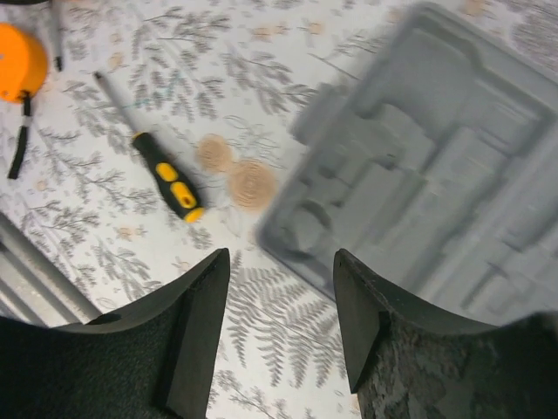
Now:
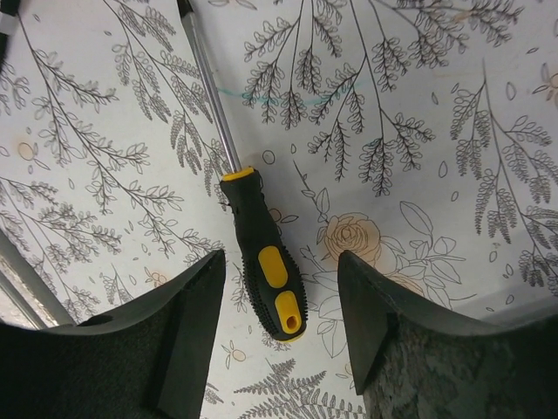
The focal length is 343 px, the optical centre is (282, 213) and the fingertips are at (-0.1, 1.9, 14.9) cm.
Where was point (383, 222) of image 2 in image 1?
[221, 132]
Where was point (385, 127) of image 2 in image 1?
[199, 86]
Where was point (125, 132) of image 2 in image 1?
[87, 150]
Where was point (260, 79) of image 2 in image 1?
[139, 93]
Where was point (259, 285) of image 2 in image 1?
[161, 184]
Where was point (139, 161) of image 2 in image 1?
[97, 162]
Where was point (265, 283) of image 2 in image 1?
[164, 181]
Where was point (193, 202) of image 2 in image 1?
[128, 171]
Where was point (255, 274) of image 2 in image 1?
[157, 180]
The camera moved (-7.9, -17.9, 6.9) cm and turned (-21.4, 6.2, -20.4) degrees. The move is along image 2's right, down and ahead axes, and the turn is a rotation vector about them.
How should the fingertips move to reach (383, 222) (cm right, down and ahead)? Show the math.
In image 1: (221, 132)
Lens distortion: small
Corrected for the turn = (221, 132) rotated by (21.4, -6.2, 20.4) degrees = (232, -55)
Shift in y = -55 - 222 = -277 px
Pixels from centre = -55 - 213 = -268 px
Depth = (focal length * move down - pixels from centre * move ahead) / shift = (343 * (-17.9) - (-268) * 6.9) / (-277) = (-6139.7 - (-1849.2)) / (-277) = -4290.5 / (-277) = 15.5 cm
Right of the camera = (x - centre x) * depth / focal length = (383 - 282) * 15.5 / 343 = 4.6 cm
Down from the camera = (y - centre y) * depth / focal length = (222 - 213) * 15.5 / 343 = 0.4 cm
From the fingertips = (right, down, depth) - fingertips = (4.6, 0.4, 15.5) - (-0.1, 1.9, 14.9) = (4.7, -1.5, 0.6) cm
Is that point where the fingertips would close? no
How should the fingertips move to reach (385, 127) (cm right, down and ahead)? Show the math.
In image 1: (199, 86)
Lens distortion: small
Corrected for the turn = (199, 86) rotated by (21.4, -6.2, 20.4) degrees = (223, -136)
Shift in y = -136 - 127 = -263 px
Pixels from centre = -136 - 213 = -349 px
Depth = (focal length * move down - pixels from centre * move ahead) / shift = (343 * (-17.9) - (-349) * 6.9) / (-263) = (-6139.7 - (-2408.1)) / (-263) = -3731.6 / (-263) = 14.2 cm
Right of the camera = (x - centre x) * depth / focal length = (385 - 282) * 14.2 / 343 = 4.3 cm
Down from the camera = (y - centre y) * depth / focal length = (127 - 213) * 14.2 / 343 = -3.6 cm
From the fingertips = (right, down, depth) - fingertips = (4.3, -3.6, 14.2) - (-0.1, 1.9, 14.9) = (4.4, -5.5, -0.7) cm
Is that point where the fingertips would close? no
